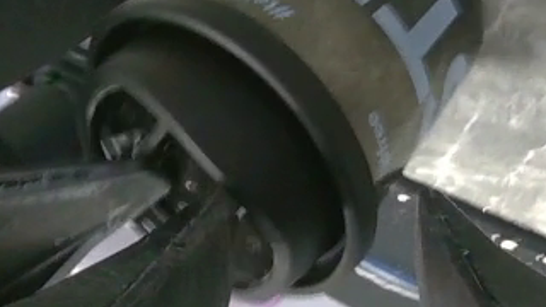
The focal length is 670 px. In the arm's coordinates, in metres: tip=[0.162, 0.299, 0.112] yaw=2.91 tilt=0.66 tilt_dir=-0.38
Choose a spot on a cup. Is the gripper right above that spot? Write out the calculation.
Cup: at (354, 43)
Going straight down, the gripper lands at: (348, 181)
Gap right in the image ~ -0.017 m
Gap up in the image ~ 0.016 m
Image right, in the arm's axes = (cos(yaw), sin(yaw)) = (cos(2.91), sin(2.91)) = (-0.973, 0.230)
Image up, in the arm's axes = (-sin(yaw), cos(yaw)) = (-0.230, -0.973)
Move = gap right * image right + gap up * image up = -0.017 * (-0.973, 0.230) + 0.016 * (-0.230, -0.973) = (0.013, -0.019) m
New position = tip + move = (0.162, 0.299) + (0.013, -0.019) = (0.175, 0.280) m
Length of the move = sqrt(0.013**2 + (-0.019)**2) = 0.023 m
Lined up (within 0.02 m)? 0.023 >= 0.02, so no
